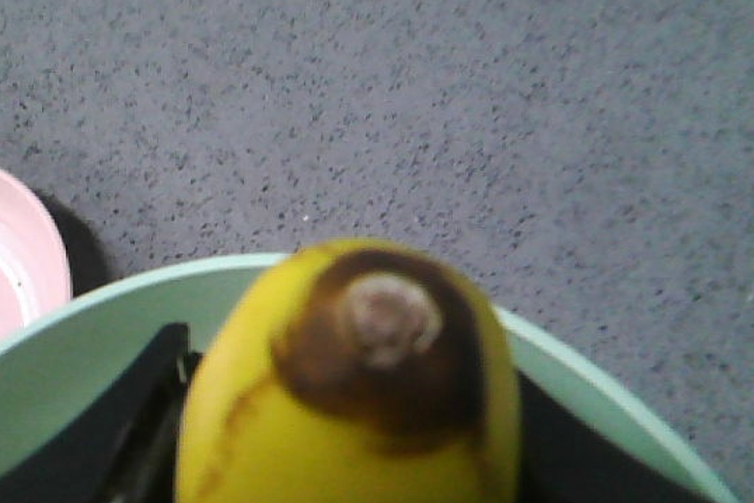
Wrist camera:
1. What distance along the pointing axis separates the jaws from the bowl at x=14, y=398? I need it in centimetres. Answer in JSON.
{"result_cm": 3.9}
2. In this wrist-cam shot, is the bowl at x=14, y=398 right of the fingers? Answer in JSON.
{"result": false}
